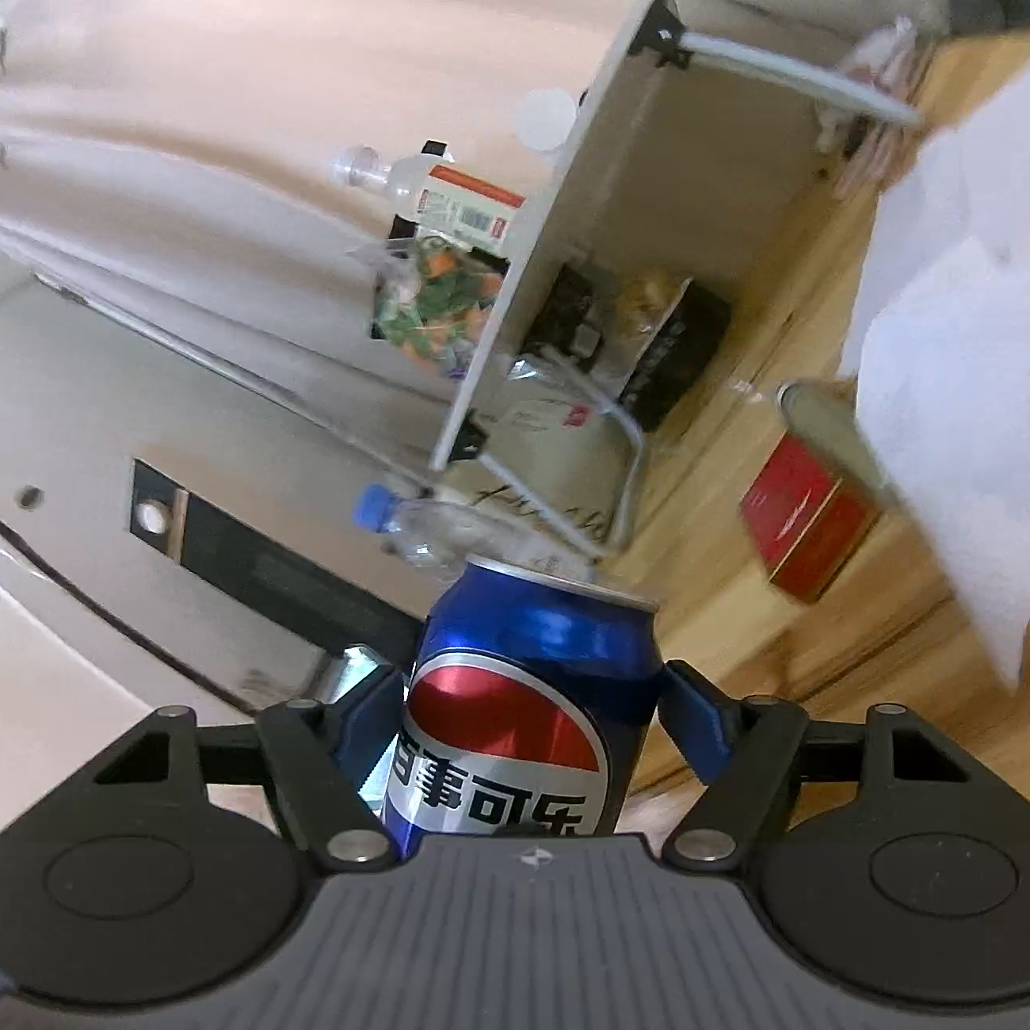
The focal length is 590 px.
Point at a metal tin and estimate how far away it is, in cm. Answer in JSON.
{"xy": [535, 684], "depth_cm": 10.7}
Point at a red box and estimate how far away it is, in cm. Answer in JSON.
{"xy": [807, 516], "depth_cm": 22.0}
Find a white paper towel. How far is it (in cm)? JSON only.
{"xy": [979, 330], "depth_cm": 13.6}
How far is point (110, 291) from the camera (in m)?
0.740
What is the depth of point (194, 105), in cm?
57.6
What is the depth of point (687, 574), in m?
0.390
